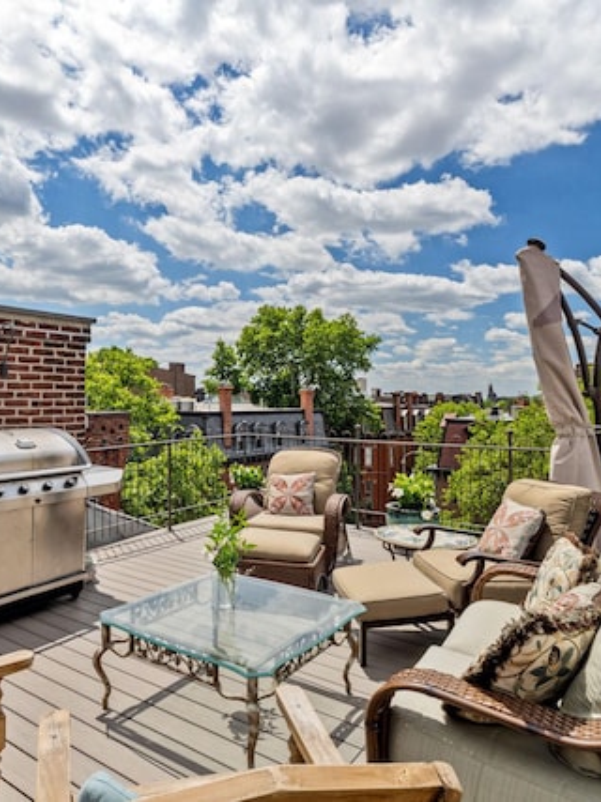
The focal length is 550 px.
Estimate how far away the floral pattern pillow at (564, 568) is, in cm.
209.0
